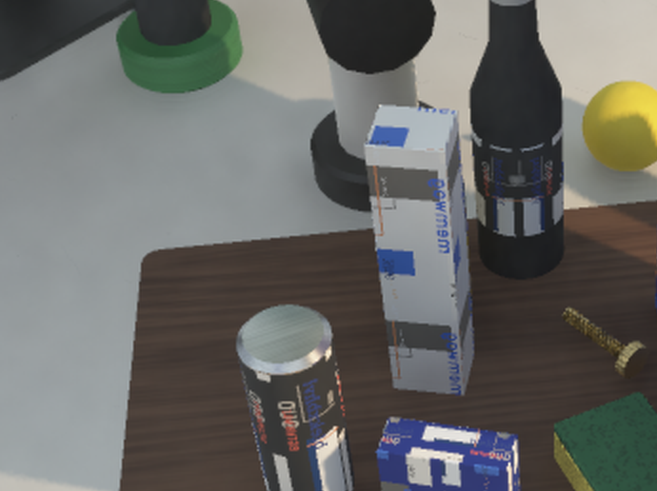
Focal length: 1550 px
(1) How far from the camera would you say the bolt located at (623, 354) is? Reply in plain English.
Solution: The camera is 97.0 cm from the bolt located at (623, 354).
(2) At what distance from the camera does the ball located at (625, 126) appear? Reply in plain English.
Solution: That's 109.1 cm.
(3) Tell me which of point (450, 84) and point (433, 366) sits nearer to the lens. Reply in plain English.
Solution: Point (433, 366) is closer to the camera.
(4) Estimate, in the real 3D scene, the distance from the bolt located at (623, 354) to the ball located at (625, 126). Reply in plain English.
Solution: Roughly 19.8 cm.
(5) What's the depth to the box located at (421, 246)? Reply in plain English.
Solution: It's 90.8 cm away.
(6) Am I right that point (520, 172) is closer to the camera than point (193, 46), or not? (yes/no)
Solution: Yes.
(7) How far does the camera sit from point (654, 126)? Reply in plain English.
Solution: The camera is 109.3 cm from point (654, 126).
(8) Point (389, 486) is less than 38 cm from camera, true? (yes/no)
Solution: No.
